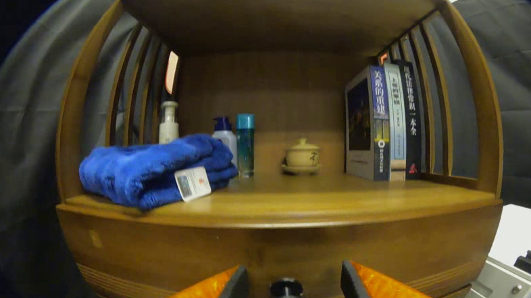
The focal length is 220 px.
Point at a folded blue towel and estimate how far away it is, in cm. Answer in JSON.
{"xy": [152, 170], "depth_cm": 16.6}
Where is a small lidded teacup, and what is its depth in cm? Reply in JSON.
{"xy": [302, 156], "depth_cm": 45.4}
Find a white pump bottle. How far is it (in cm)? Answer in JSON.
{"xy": [168, 122], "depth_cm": 40.4}
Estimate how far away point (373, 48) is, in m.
0.45
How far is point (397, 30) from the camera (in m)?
0.33
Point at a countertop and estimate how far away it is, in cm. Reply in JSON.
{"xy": [327, 201], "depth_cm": 22.4}
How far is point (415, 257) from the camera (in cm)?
18.5
